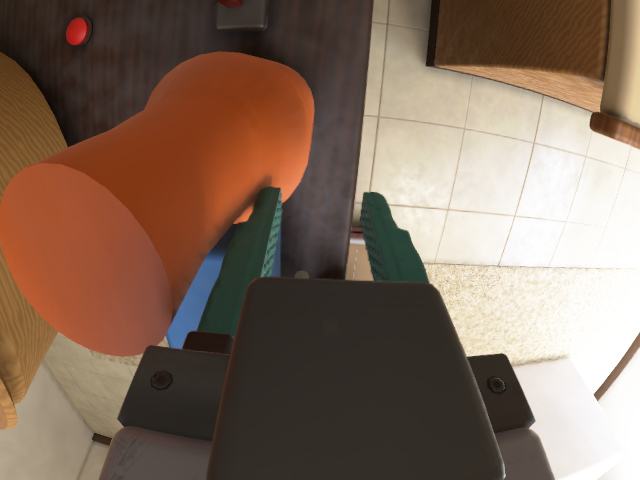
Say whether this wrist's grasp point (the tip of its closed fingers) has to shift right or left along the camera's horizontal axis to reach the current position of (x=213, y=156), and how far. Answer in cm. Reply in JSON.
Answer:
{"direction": "left", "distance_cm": 3.5}

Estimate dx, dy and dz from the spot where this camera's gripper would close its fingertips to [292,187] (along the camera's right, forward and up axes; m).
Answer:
(-0.017, 0.029, 0.013)

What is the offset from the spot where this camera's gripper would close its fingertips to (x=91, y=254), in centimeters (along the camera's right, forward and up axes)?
(-5.1, -10.6, -2.1)

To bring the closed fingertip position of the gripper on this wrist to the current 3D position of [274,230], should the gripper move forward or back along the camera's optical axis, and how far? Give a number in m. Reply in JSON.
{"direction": "back", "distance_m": 0.035}

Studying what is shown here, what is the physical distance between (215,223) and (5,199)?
0.06 metres

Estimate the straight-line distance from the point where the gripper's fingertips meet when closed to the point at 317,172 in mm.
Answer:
222

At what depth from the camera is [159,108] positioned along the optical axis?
103 mm

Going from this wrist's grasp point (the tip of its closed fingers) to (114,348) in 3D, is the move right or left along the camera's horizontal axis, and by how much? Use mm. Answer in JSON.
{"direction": "left", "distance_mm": 58}

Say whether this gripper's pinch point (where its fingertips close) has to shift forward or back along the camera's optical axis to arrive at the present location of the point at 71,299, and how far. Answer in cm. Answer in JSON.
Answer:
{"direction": "back", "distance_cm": 10.0}

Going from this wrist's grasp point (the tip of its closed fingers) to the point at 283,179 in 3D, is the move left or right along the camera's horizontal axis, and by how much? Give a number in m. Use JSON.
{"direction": "left", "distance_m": 0.021}

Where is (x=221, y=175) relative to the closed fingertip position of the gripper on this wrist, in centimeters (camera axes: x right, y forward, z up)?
(-3.3, -6.5, 0.3)

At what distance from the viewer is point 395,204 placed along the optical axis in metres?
1.35

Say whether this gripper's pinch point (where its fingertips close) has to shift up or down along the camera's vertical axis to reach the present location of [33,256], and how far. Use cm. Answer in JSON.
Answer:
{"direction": "down", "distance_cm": 2.2}

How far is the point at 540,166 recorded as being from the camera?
1.25 metres

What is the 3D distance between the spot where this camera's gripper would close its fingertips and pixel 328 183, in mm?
226

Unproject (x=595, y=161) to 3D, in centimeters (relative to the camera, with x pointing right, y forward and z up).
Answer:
(137.9, 122.0, 39.3)

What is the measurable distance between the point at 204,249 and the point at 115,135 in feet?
0.14

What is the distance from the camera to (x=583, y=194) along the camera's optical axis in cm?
130.8

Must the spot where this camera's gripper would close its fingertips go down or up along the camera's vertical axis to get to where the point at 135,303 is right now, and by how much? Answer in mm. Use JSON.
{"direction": "down", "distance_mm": 33}

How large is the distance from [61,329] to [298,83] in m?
0.21
